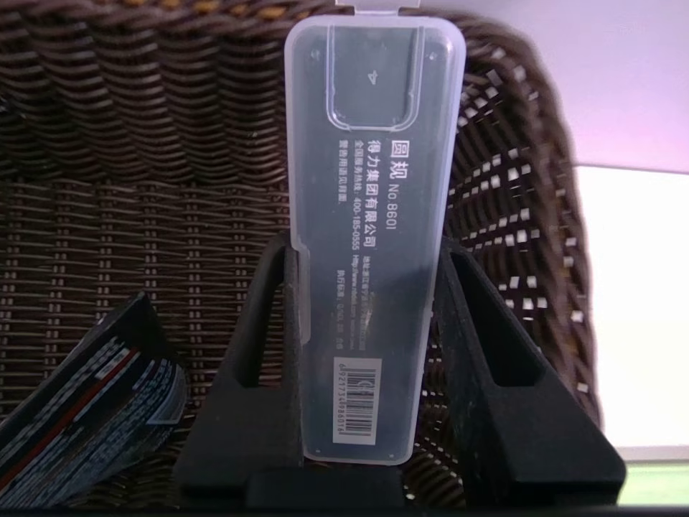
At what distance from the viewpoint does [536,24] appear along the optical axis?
6.78 inches

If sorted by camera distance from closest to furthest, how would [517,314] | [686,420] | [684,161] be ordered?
1. [517,314]
2. [686,420]
3. [684,161]

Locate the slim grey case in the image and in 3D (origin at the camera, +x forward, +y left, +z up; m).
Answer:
(375, 236), at (0.135, -0.009, 0.006)

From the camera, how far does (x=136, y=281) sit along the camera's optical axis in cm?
21.9

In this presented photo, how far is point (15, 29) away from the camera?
0.15 meters

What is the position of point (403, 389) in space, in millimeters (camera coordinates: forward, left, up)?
(158, -20, -45)

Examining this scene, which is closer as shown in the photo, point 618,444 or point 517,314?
point 517,314

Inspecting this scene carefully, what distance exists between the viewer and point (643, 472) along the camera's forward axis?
250 mm

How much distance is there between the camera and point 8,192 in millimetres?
215

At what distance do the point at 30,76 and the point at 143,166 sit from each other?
0.204 ft

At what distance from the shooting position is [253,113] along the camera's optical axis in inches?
7.49

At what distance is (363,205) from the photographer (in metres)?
0.13

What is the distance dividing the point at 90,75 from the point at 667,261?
32.2cm

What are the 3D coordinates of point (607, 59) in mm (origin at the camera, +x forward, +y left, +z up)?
(192, -107, 81)

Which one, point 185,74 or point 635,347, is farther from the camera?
point 635,347

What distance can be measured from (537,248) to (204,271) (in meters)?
0.15

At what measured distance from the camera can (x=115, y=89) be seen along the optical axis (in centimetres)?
17.3

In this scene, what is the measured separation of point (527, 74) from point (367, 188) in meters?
0.08
